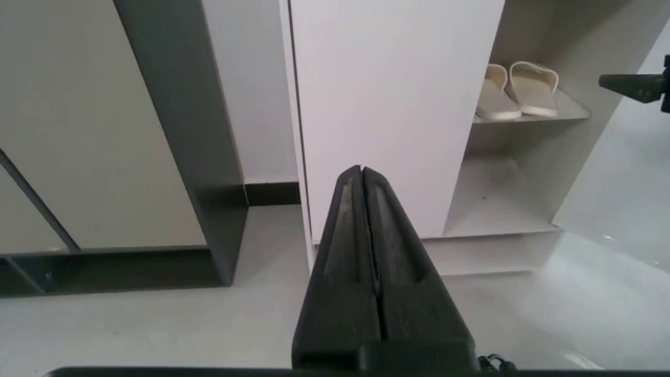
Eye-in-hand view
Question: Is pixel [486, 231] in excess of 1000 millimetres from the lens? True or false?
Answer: False.

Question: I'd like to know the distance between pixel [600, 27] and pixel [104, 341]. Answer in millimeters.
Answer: 1173

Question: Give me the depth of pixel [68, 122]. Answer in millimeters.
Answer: 538

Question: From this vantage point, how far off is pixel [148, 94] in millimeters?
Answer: 519

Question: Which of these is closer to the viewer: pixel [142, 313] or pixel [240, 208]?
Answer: pixel [142, 313]

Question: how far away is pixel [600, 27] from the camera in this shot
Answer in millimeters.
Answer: 616

